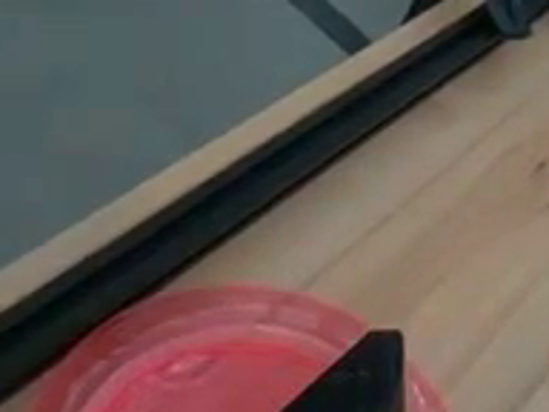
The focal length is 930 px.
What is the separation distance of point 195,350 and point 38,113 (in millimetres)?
1214

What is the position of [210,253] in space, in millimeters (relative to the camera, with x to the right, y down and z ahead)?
(-24, 19, 378)

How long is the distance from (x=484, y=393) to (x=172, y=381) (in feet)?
0.413

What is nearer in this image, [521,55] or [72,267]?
[72,267]

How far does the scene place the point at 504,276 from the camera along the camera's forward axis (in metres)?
0.410

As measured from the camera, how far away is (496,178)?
1.462 ft

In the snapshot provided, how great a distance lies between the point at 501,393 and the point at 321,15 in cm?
153.1

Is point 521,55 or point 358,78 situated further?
point 521,55

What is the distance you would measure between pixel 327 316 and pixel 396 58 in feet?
0.501

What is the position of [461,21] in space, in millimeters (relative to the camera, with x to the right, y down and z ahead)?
(101, -99, 489)

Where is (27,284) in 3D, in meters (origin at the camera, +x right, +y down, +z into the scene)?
(-0.083, 0.027, 0.334)

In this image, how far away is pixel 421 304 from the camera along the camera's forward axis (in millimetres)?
389

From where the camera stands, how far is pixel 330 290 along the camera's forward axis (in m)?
0.382

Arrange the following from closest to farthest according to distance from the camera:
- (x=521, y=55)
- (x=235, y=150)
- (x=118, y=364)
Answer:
(x=118, y=364) < (x=235, y=150) < (x=521, y=55)

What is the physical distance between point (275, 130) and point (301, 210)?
0.120 feet

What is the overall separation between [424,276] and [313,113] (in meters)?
0.089

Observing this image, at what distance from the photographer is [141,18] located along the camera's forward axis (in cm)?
169.6

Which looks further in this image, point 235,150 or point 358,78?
point 358,78

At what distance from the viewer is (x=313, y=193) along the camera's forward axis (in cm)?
41.1

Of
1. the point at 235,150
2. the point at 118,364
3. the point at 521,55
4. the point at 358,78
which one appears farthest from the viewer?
the point at 521,55

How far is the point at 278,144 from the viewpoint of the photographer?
40.5 centimetres

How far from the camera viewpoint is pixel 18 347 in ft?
1.046

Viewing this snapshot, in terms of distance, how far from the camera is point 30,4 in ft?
5.386
